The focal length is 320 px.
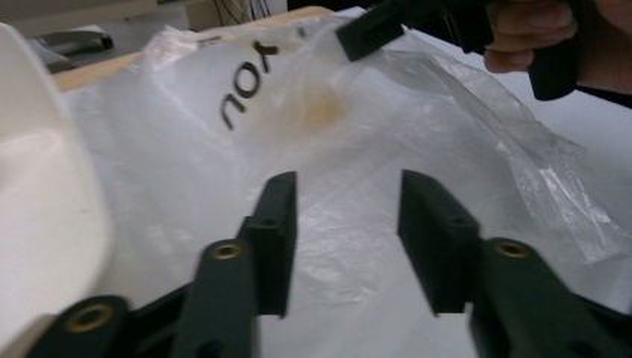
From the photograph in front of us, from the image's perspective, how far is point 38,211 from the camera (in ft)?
0.740

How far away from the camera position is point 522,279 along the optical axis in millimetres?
60

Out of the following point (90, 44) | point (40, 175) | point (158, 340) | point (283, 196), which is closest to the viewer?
point (158, 340)

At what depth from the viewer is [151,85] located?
0.338m

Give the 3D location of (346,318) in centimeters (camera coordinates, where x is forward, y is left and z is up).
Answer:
(18.6, -1.7, -8.0)

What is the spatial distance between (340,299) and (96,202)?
18.8 cm

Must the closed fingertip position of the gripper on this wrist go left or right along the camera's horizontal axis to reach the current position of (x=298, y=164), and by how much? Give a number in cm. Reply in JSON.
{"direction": "left", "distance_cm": 2.4}

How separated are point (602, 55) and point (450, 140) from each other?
0.121 metres

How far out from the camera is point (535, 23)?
0.192m

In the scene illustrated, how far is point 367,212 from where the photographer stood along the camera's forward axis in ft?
0.786

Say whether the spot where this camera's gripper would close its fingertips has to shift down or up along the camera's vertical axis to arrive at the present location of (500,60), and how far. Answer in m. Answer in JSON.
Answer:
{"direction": "up", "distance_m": 0.089}

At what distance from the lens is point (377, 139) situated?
0.986 ft

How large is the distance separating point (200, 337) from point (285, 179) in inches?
2.41

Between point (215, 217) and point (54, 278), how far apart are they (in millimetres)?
99

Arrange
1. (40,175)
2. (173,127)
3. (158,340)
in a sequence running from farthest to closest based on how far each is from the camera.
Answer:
(173,127) > (40,175) > (158,340)

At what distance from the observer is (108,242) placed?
8.34 inches

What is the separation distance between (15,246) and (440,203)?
0.259 metres

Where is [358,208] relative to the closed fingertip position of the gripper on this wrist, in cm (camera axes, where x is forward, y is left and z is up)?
(12.9, -2.2, -1.4)

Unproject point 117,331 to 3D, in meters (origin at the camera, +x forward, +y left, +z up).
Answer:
(0.055, 0.034, -0.026)

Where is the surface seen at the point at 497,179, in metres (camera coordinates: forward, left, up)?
(0.268, -0.150, 0.000)

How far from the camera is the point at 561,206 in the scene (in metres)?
0.246

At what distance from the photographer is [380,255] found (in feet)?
0.704

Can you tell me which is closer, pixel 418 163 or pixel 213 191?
pixel 213 191

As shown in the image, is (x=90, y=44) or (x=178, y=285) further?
(x=90, y=44)

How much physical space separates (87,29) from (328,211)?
2072 millimetres

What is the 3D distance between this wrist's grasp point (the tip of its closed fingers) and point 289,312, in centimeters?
10.5

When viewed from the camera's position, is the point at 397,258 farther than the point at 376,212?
No
